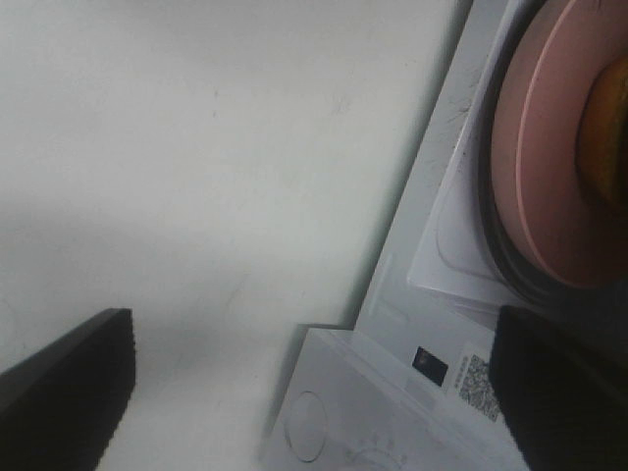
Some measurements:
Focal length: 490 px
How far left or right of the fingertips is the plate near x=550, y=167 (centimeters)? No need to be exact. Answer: right 15 cm
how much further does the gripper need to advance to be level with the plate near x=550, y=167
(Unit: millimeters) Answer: 200 mm
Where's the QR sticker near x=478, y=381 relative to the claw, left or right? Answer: right
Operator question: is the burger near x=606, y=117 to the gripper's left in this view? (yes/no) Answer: no
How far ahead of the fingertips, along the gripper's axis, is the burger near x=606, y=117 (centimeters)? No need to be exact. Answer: 20 cm
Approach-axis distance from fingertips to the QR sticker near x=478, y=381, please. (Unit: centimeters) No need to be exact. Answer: 6 cm
